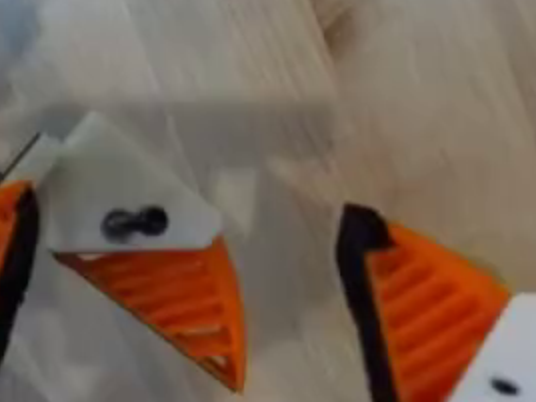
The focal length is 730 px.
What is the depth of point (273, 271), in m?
0.399
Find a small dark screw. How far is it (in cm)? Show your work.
Pixel: (149, 221)
Endpoints: (102, 226), (166, 221)
Size in pixels = √((166 − 102)² + (226 − 221)²) = 64 px
Actual size ≈ 1.9 cm
Distance = focal length × actual size / size in pixels = 730 × 1.9 / 64 = 21.7 cm
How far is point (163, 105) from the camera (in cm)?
38.8
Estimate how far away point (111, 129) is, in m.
0.215
